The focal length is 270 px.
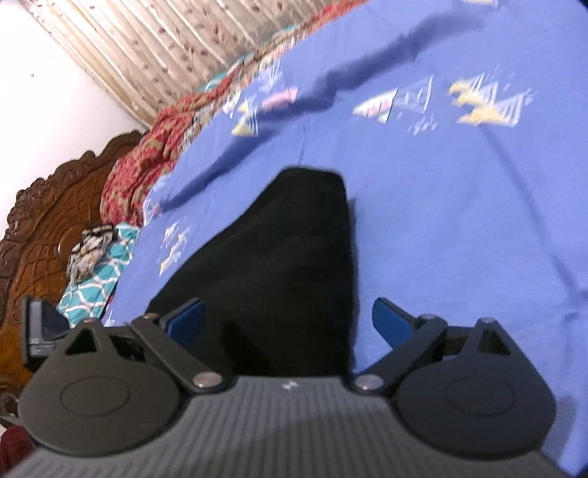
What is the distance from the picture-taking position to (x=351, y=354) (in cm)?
14.6

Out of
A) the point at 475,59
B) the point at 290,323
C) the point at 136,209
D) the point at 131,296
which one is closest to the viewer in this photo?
the point at 290,323

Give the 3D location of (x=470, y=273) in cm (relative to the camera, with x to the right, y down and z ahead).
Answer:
(11.0, 2.2, 13.6)

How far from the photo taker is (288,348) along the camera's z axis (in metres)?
0.135

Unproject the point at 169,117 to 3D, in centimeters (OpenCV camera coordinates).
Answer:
(-56.1, -56.7, 114.4)

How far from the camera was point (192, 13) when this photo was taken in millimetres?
941

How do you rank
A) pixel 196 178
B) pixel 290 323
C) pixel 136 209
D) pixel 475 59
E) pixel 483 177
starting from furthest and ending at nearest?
pixel 136 209 → pixel 196 178 → pixel 475 59 → pixel 483 177 → pixel 290 323

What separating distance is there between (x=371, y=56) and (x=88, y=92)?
1.697 meters

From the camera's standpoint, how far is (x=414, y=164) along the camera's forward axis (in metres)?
0.231

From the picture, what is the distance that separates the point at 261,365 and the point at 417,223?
0.483 ft

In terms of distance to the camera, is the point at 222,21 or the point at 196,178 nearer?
the point at 196,178

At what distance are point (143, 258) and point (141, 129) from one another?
1.215 metres

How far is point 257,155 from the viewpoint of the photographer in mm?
558

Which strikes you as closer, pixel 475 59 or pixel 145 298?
pixel 475 59

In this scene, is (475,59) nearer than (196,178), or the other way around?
(475,59)

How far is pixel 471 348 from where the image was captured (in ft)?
0.205

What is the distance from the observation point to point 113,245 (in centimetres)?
84.2

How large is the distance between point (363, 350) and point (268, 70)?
632 mm

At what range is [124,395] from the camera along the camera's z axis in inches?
1.74

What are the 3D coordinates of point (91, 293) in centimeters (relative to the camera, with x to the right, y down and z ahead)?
(-63.9, 18.7, 72.0)

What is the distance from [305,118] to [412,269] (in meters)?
0.421

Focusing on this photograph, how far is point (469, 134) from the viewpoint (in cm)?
19.9

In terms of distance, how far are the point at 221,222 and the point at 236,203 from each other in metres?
0.041
